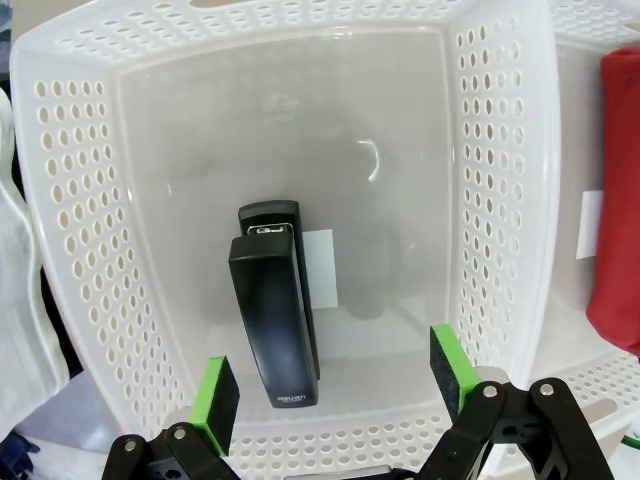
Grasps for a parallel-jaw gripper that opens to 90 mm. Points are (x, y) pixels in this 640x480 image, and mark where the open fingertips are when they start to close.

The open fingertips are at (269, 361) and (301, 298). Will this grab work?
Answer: No

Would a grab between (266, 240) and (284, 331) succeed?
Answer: No

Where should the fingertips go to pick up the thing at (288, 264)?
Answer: [[236, 320], [327, 311]]

